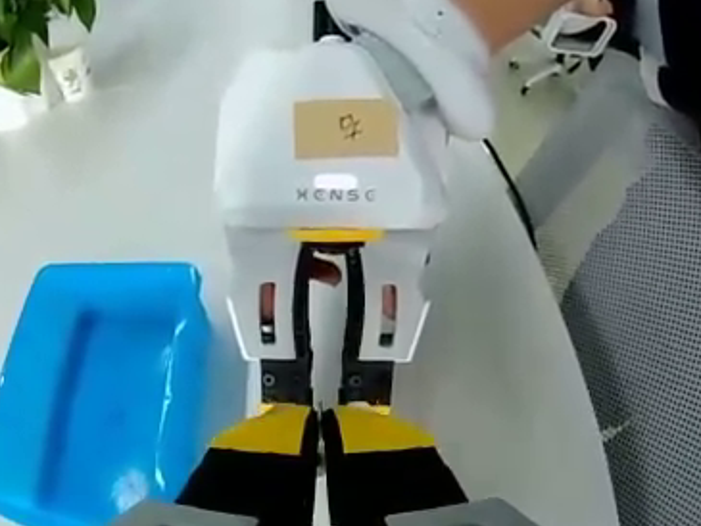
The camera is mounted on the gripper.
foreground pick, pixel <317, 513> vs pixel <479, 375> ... pixel <317, 513>
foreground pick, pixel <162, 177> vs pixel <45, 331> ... pixel <45, 331>
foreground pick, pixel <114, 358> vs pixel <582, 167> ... pixel <114, 358>
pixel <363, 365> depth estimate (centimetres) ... 17.2
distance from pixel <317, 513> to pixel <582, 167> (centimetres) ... 31.1
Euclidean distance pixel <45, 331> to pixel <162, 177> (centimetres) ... 19.2
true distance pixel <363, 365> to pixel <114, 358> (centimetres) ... 17.4
